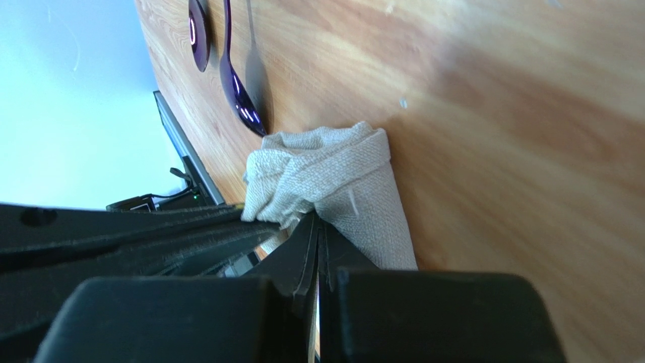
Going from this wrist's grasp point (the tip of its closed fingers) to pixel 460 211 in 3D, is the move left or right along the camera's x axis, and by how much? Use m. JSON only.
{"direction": "right", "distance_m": 0.042}

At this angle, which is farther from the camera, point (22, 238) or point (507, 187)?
point (22, 238)

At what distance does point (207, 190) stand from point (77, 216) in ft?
1.181

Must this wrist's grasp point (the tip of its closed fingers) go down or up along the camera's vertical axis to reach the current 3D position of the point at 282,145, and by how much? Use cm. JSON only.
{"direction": "up", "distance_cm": 3.3}

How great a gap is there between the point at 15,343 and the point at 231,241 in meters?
0.070

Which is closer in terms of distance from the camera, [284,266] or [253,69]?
[284,266]

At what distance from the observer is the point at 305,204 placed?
0.426 ft

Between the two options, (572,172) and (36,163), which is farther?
(36,163)

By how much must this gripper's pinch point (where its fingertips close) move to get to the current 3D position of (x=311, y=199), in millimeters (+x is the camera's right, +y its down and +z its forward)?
(-2, -10, -29)

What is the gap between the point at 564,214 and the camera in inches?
2.79

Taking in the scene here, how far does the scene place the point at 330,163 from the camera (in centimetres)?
11.6

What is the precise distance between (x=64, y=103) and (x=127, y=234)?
2.072 ft

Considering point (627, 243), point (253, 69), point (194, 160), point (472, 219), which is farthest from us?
point (194, 160)

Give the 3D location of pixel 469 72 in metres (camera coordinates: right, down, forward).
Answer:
(0.037, -0.026, 0.079)

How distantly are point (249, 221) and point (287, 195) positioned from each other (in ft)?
0.068

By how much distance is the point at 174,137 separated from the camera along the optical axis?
0.629m

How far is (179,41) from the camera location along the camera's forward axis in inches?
13.10

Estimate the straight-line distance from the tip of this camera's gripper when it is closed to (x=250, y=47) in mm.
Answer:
106

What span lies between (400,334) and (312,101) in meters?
0.127

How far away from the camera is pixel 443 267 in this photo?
109mm

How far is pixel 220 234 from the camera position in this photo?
0.127 metres

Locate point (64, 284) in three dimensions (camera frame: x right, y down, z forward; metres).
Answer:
(-0.081, 0.033, 0.102)

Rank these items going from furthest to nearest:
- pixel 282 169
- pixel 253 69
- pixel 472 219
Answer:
pixel 253 69
pixel 282 169
pixel 472 219

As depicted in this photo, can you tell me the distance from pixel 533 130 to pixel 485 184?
0.019m

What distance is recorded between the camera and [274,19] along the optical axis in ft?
0.496

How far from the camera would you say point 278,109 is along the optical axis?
0.590 ft

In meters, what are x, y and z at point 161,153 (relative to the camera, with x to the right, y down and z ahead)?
(-0.358, -0.063, 0.739)
